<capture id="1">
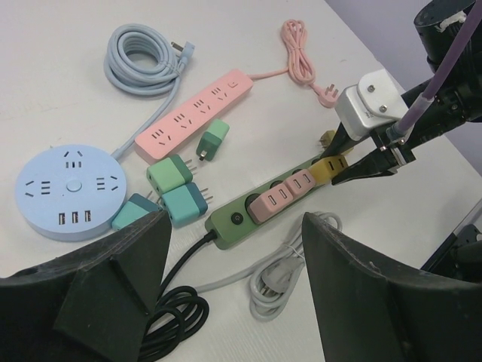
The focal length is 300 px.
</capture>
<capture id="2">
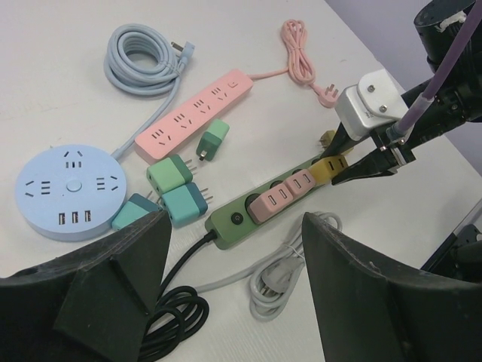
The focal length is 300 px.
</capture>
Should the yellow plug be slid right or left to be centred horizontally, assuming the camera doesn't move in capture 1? left
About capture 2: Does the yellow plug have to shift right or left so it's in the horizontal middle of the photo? left
